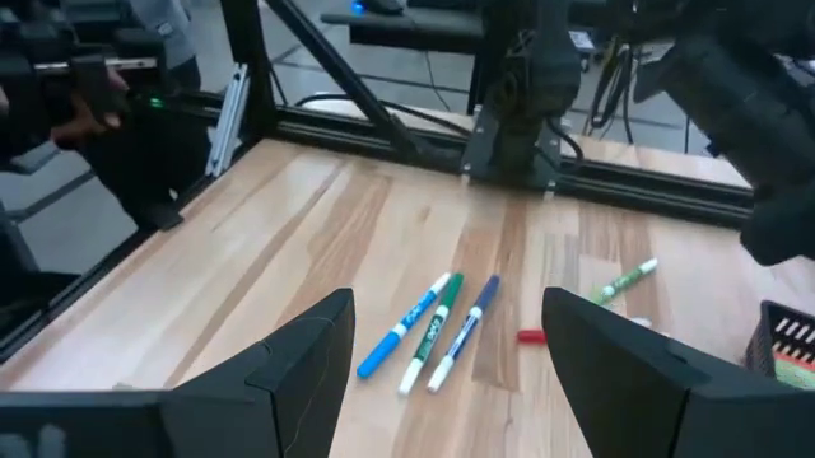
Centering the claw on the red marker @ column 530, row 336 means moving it 96 mm right and 159 mm down.
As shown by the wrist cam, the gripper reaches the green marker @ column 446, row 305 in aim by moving down.
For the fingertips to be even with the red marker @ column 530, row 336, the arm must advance 210 mm.
